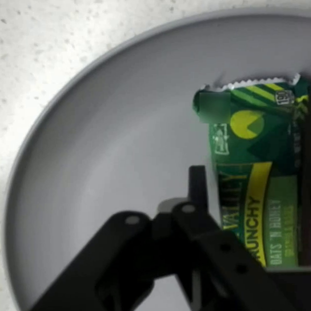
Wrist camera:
Please compare the round grey plate at (95,161) and the green granola bar at (255,141) and say which is nearer to the camera.
The green granola bar
Can you tell if the surface at (205,219) is closer to the camera than the surface at (260,225)?
Yep
Length of the straight line joining the green granola bar at (255,141) and the surface at (123,100)?
6.7 cm
Please report the distance between the lens and the surface at (177,23).
15.2 cm
Estimate depth: the surface at (1,18).
18.4 cm
What's the camera's distance to the surface at (123,100)?
17.9 cm
Is the surface at (270,247) less than 40 cm from the camera?
Yep
So how far away from us is the surface at (171,84) in this picture?
17.2 cm
